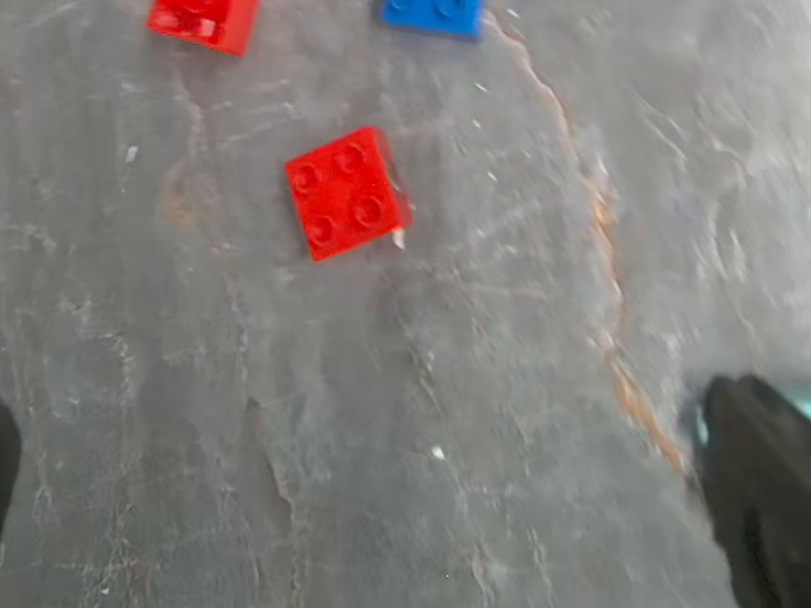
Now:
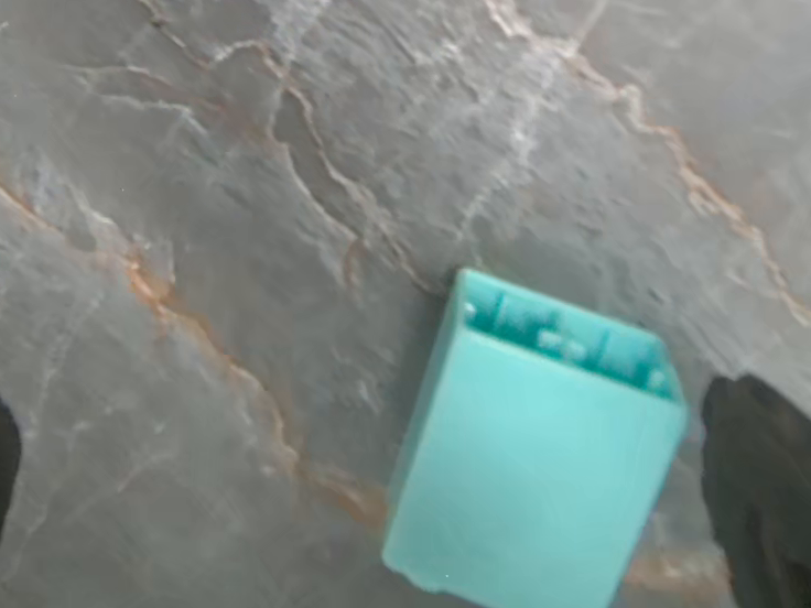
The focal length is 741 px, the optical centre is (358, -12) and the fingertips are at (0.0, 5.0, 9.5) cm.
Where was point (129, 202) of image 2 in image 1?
[622, 171]
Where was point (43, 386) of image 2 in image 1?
[508, 216]
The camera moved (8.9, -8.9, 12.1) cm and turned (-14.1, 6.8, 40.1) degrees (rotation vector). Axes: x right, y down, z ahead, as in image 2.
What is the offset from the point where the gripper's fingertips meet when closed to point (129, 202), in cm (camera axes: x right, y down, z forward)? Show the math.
Same point in image 1: (622, 171)
Lens distortion: small
Corrected for the turn = (622, 171) rotated by (14.1, -6.8, -40.1) degrees = (525, -178)
Parallax in x = 525 - 129 = 396 px
Pixels from centre = 525 - 358 = 167 px
Depth = (focal length × move right - pixels from centre × move ahead) / parallax = (741 × 8.9 - 167 × 12.1) / 396 = (6594.9 - 2020.7) / 396 = 4574.2 / 396 = 11.6 cm
Right of the camera ≈ -3.5 cm
Down from the camera ≈ 3.1 cm
From the fingertips = (right, down, depth) - fingertips = (-3.5, 3.1, 11.6) - (0.0, 5.0, 9.5) = (-3.5, -1.9, 2.1) cm
Between the fingers? no
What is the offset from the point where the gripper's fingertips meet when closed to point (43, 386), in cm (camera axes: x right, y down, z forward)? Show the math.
Same point in image 1: (508, 216)
Lens distortion: small
Corrected for the turn = (508, 216) rotated by (14.1, -6.8, -40.1) degrees = (467, -74)
Parallax in y = -74 - 386 = -460 px
Pixels from centre = -74 - (-12) = -62 px
Depth = (focal length × move down - pixels from centre × move ahead) / parallax = (741 × (-8.9) - (-62) × 12.1) / (-460) = (-6594.9 - (-750.2)) / (-460) = -5844.7 / (-460) = 12.7 cm
Right of the camera ≈ -5.4 cm
Down from the camera ≈ 6.4 cm
From the fingertips = (right, down, depth) - fingertips = (-5.4, 6.4, 12.7) - (0.0, 5.0, 9.5) = (-5.4, 1.4, 3.2) cm
Between the fingers? no
